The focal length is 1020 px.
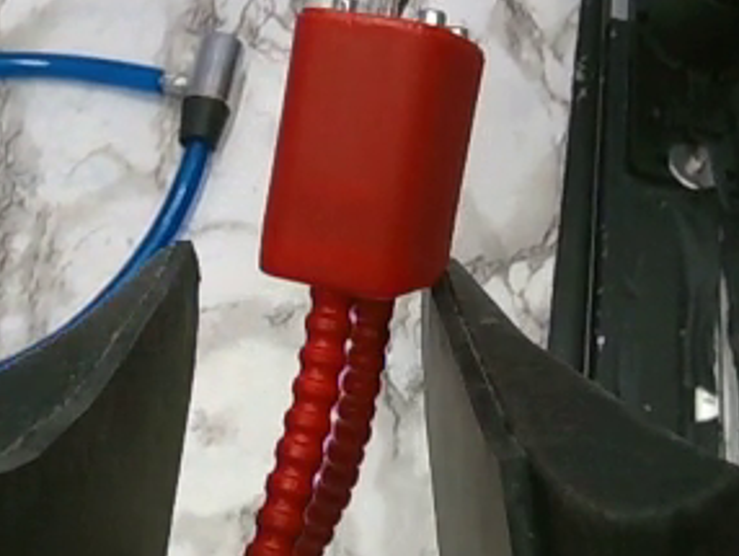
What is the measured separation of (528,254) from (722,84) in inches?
6.30

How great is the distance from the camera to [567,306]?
1.618ft

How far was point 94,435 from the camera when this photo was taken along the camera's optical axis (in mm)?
89

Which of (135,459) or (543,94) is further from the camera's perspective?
(543,94)

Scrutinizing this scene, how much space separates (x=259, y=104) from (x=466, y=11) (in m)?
0.139

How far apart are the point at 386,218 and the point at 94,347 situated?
33 millimetres

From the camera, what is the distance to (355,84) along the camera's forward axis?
4.21 inches

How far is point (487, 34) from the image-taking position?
1.846ft

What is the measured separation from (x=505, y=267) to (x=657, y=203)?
9.5 centimetres

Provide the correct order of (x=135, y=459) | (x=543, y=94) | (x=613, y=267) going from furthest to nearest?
1. (x=543, y=94)
2. (x=613, y=267)
3. (x=135, y=459)

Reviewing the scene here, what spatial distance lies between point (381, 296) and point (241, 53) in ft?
1.378

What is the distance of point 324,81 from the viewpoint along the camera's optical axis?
0.353ft

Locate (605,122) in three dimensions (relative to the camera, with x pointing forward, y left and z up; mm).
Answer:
(546, -128, 84)

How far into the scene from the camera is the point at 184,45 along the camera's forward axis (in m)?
0.527

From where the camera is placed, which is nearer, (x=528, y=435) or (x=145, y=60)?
(x=528, y=435)

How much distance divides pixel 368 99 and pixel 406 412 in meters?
0.357

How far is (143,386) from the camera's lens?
10.8 cm

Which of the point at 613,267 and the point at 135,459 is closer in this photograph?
the point at 135,459

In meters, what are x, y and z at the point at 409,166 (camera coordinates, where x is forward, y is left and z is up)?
(0.108, -0.004, 0.012)

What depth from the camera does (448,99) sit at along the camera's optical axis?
0.109 meters

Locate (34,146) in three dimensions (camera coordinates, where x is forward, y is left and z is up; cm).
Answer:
(48.5, 16.3, 6.4)

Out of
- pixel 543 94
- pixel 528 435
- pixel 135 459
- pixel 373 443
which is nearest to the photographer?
pixel 528 435

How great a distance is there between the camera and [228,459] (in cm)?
43.4
